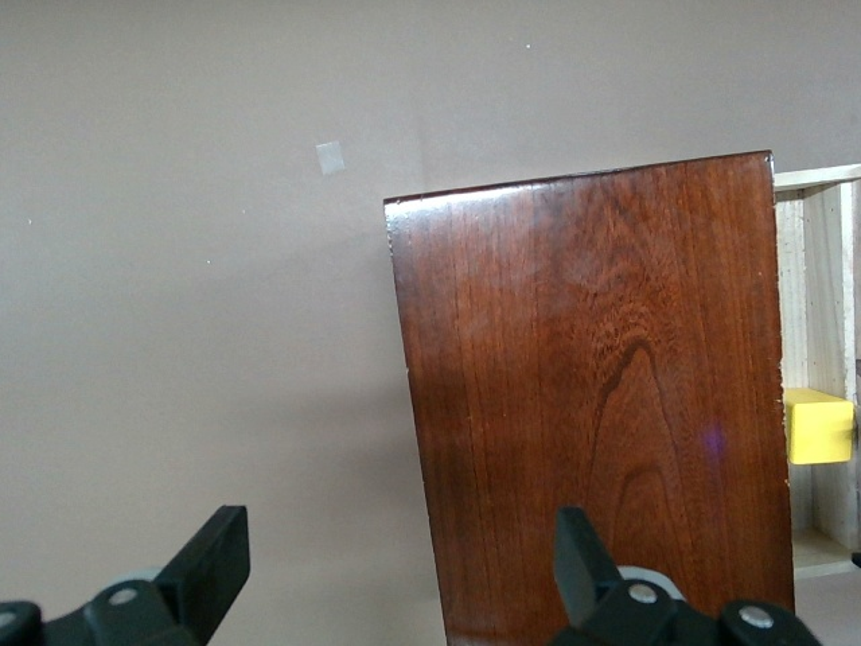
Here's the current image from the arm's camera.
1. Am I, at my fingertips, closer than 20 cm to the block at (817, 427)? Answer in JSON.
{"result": false}
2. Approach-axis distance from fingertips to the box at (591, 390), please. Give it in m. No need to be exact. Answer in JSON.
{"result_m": 0.19}
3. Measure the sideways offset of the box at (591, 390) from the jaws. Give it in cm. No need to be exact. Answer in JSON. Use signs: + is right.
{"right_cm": 12}
